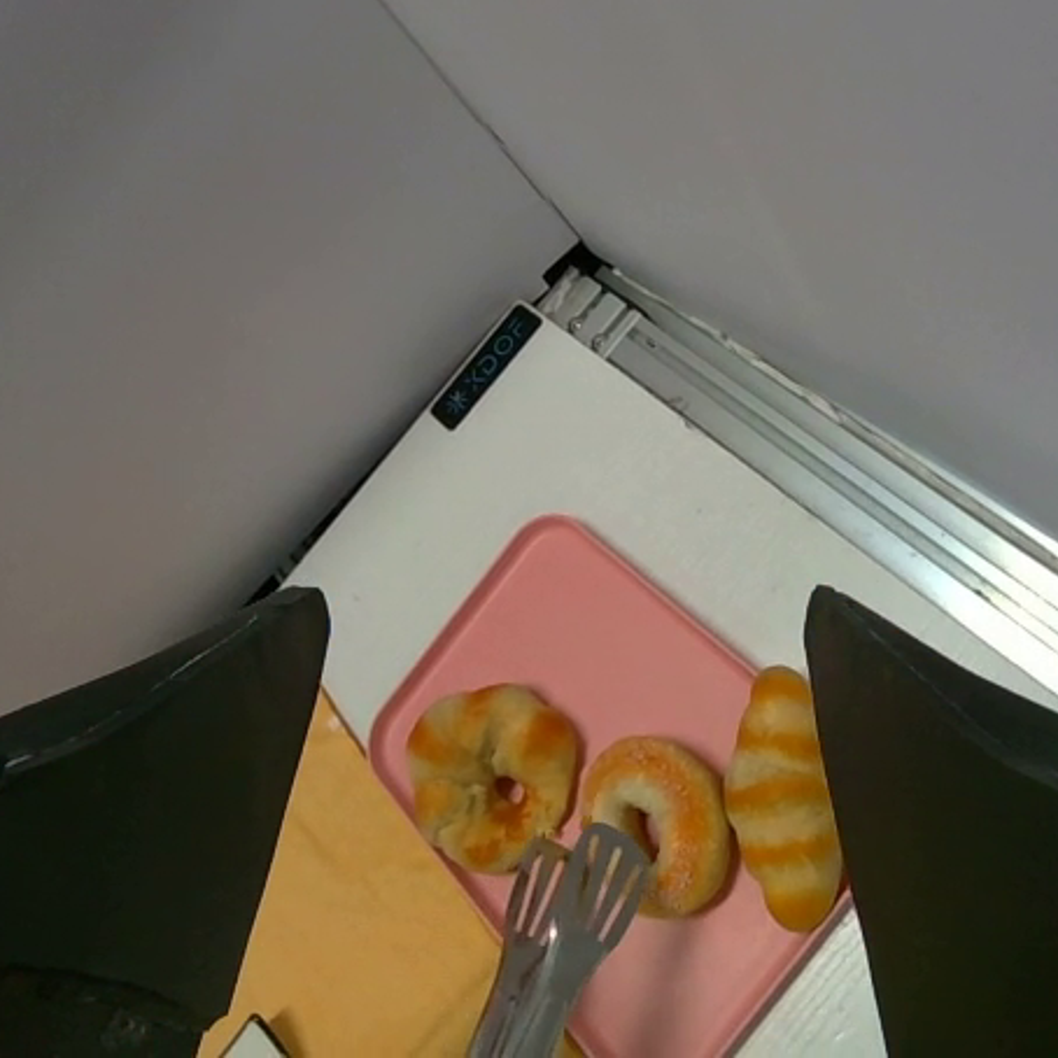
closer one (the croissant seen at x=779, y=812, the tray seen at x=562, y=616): the croissant
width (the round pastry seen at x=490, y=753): 10.2 cm
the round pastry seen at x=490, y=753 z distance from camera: 56.0 cm
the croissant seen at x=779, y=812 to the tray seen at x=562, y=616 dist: 20.2 cm
